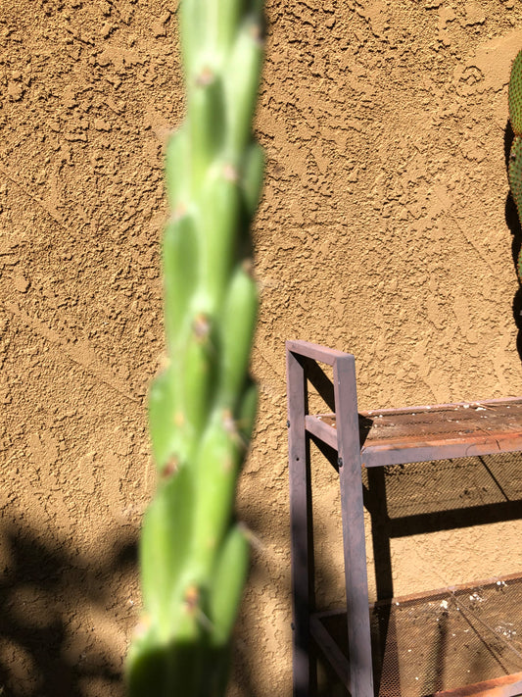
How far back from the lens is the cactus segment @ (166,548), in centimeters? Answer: Roughly 20.1 cm
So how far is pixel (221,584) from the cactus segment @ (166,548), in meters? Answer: Roughly 0.018 m
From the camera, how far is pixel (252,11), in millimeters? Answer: Roughly 201 mm
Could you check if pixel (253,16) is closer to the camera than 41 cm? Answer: Yes
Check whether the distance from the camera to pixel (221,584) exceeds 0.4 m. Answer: No
